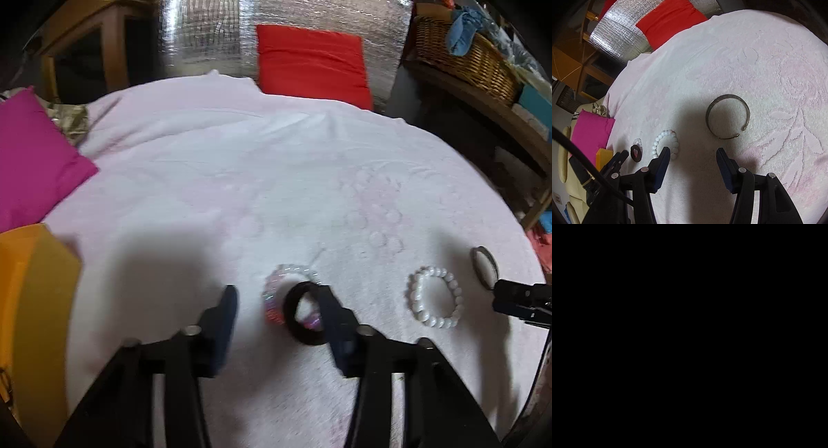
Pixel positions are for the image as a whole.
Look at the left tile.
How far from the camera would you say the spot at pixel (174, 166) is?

24.2 cm or so.

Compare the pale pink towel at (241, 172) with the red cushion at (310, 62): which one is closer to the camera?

Should be the pale pink towel.

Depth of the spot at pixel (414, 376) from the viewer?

5.0 cm.

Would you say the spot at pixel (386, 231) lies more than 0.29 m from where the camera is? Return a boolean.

False

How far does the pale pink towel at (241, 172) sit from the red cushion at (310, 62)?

It comes to 58.2 cm.

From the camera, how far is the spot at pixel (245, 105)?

Approximately 36.1 cm.

